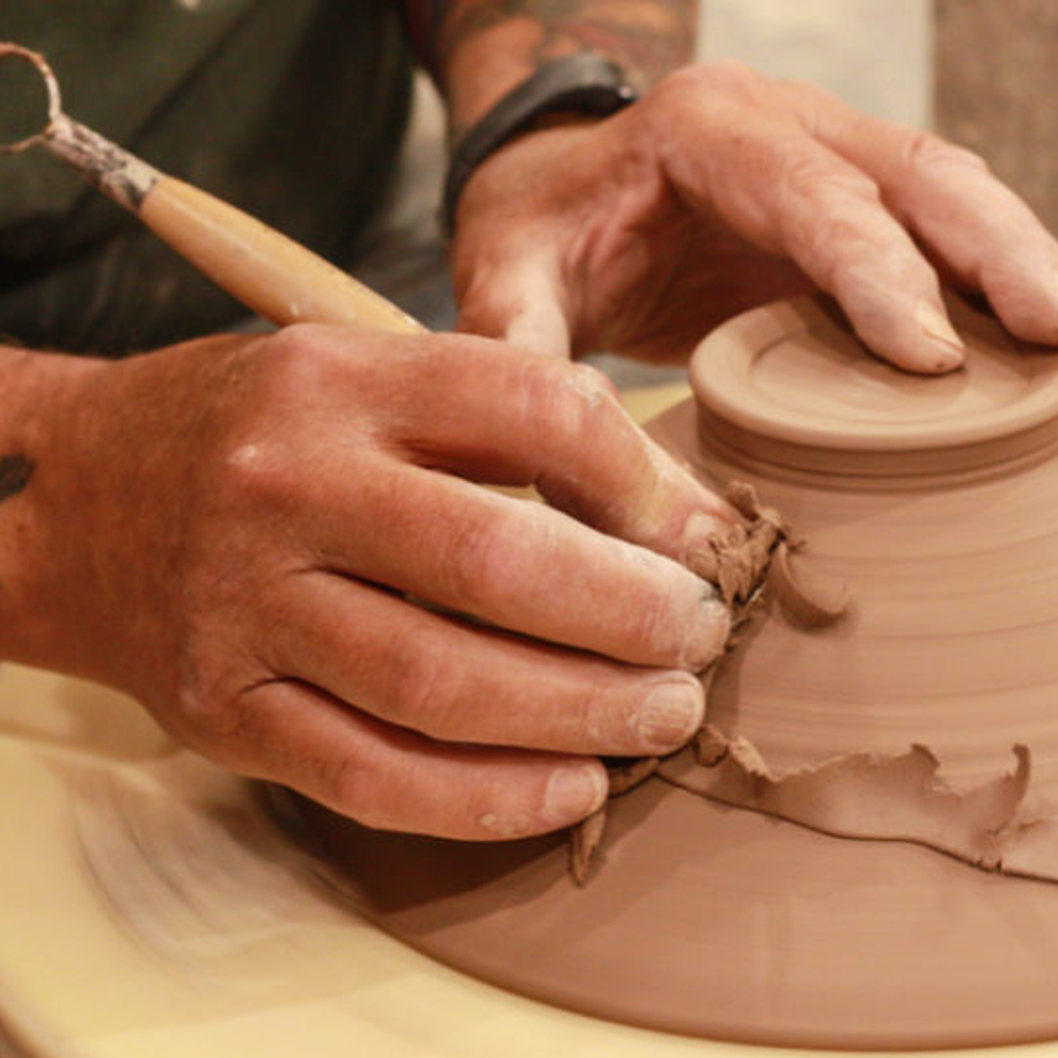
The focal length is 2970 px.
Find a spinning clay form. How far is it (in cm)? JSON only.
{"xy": [982, 730], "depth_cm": 59.1}
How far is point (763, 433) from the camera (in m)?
0.61
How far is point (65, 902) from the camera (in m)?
0.63
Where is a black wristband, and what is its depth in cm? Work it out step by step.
Position in the image: (532, 106)
Opposite edges: (444, 175), (615, 63)
Apparent size = √((615 − 444)² + (175 − 63)²) = 204 px
Physical size ≈ 5.8 cm
Depth = focal length × physical size ÷ apparent size = 2970 × 5.8 ÷ 204 = 84.4 cm
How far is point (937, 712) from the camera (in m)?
0.59
